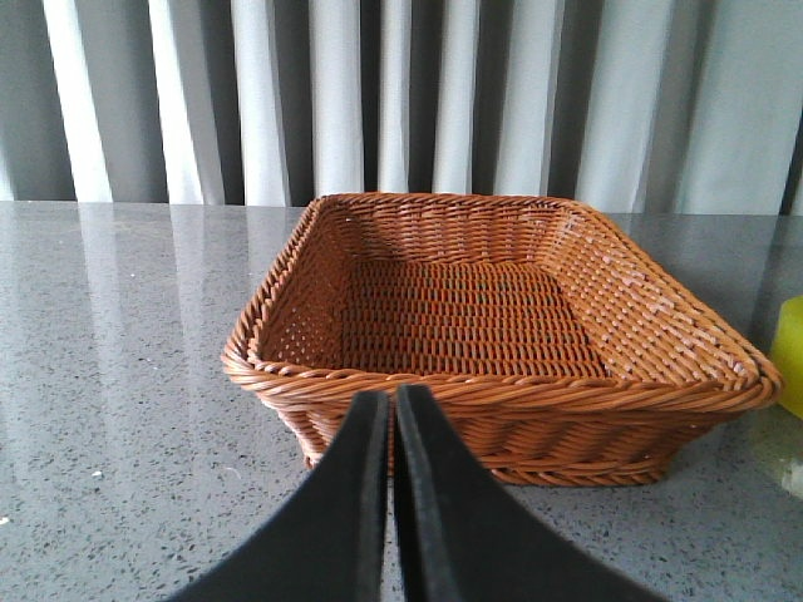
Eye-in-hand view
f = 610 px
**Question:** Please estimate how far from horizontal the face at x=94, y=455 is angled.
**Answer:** Approx. 0°

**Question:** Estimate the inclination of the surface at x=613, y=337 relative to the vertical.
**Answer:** Approx. 27°

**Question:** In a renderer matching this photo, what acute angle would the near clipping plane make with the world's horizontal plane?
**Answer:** Approx. 67°

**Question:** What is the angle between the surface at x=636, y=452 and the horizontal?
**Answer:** Approx. 65°

